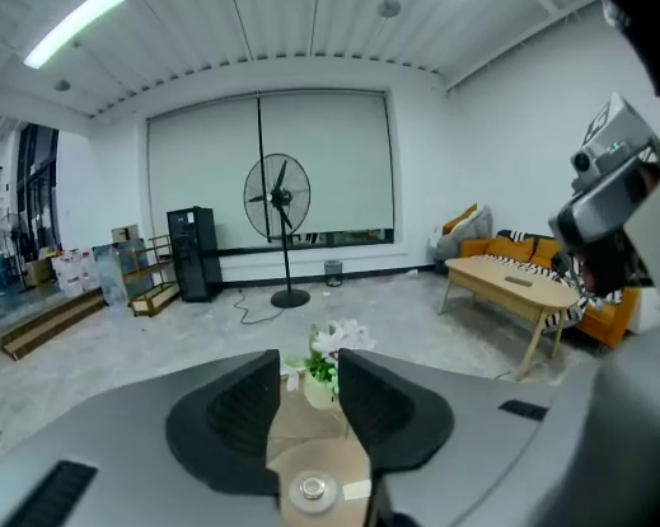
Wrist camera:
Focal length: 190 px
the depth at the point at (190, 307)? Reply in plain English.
Approximately 1.80 metres.
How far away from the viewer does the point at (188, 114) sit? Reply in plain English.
The depth is 1.87 metres.
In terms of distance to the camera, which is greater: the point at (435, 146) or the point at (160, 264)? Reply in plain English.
The point at (435, 146), I'd say.
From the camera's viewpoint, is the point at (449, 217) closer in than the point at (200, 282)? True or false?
false
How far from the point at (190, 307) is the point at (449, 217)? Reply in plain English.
I'd say 3.65 metres.
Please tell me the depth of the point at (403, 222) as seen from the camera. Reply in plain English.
About 2.56 metres from the camera.
